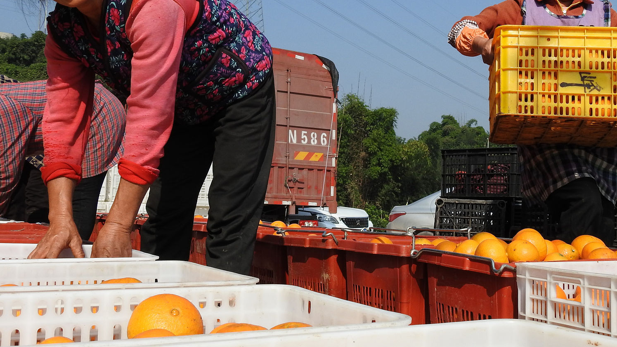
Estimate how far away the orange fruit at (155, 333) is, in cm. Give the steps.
Endpoints: (131, 336), (174, 334)
True size ~ 8.9 cm
Size in the image = sqrt((174 - 131)**2 + (336 - 334)**2) = 43 px
Focal length ~ 690 px
Distance = focal length * true size / size in the image = 690 * 8.9 / 43 = 142.8 cm
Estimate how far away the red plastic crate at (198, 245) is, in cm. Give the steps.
Endpoints: (198, 221), (197, 263)
True size ~ 30.3 cm
Size in the image = sqrt((198 - 197)**2 + (263 - 221)**2) = 42 px
Distance = focal length * true size / size in the image = 690 * 30.3 / 42 = 497.8 cm
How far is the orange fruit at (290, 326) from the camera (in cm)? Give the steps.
Endpoints: (269, 329), (311, 326)
True size ~ 9.1 cm
Size in the image = sqrt((311 - 269)**2 + (329 - 326)**2) = 42 px
Distance = focal length * true size / size in the image = 690 * 9.1 / 42 = 149.5 cm
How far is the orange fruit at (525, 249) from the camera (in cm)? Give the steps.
Endpoints: (506, 252), (538, 252)
True size ~ 13.7 cm
Size in the image = 538 - 506 = 32 px
Distance = focal length * true size / size in the image = 690 * 13.7 / 32 = 295.4 cm
